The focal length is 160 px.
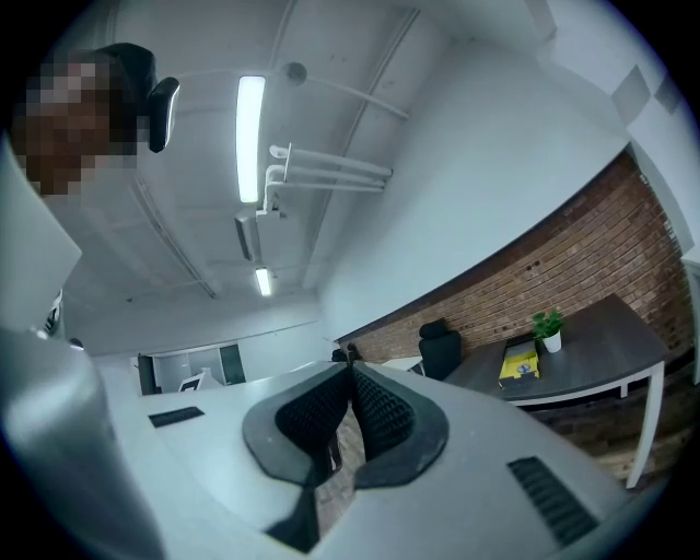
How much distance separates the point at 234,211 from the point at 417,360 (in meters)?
3.069

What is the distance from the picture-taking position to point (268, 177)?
121.1cm

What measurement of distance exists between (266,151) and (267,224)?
2.524 feet

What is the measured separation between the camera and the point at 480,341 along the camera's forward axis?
119.1 cm

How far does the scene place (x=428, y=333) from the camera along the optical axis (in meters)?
1.568

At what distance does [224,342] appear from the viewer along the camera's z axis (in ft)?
10.780

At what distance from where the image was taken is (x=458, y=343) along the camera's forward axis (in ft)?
4.146

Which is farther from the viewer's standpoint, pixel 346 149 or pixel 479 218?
pixel 346 149

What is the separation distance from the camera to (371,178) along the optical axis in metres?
1.644

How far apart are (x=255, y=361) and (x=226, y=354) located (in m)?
0.734

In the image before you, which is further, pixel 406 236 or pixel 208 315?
pixel 208 315

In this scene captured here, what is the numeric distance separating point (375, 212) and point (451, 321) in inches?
59.81

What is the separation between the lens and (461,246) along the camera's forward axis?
3.801ft

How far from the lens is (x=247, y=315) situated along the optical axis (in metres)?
3.754

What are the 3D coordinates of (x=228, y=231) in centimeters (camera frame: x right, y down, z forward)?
(-190.9, -79.7, 216.6)

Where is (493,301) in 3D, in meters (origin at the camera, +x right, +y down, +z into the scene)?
(1.138, 0.150, 1.077)

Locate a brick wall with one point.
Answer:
[570,272]

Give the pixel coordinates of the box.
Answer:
(520, 363)

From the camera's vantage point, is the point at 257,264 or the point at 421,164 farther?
the point at 257,264
